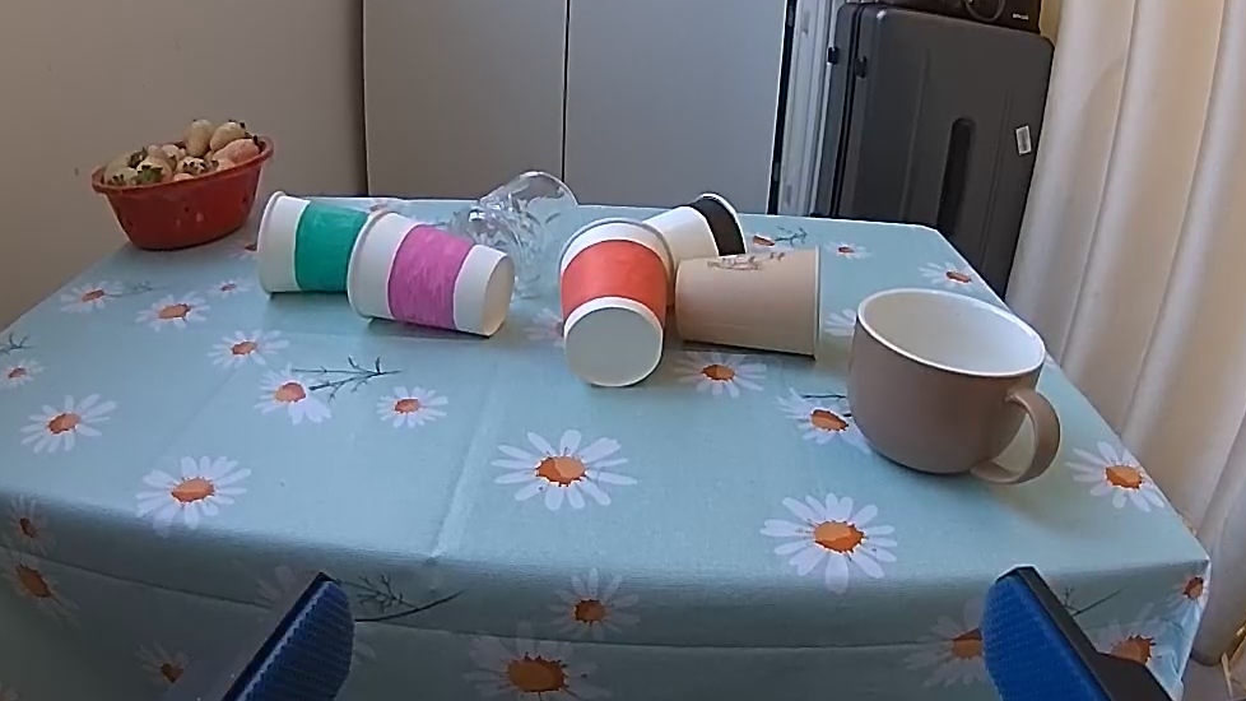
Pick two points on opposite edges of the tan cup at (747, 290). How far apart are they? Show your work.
Actual span ~ 5.8 cm
Opposite edges: (743, 349), (750, 252)
Apparent span = sqrt((750 - 743)**2 + (349 - 252)**2) = 97 px
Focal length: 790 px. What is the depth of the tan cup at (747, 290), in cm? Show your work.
Distance = focal length * actual span / apparent span = 790 * 5.8 / 97 = 47.2 cm
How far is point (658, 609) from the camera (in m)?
0.308
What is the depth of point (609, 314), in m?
0.413
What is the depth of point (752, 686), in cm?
32.9
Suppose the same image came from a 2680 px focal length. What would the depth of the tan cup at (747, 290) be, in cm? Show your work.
Distance = focal length * actual span / apparent span = 2680 * 5.8 / 97 = 160.2 cm
